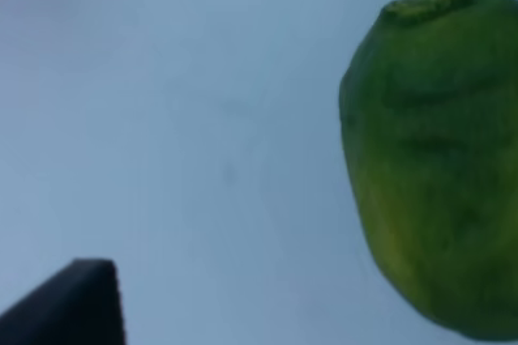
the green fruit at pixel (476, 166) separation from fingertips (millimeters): 75
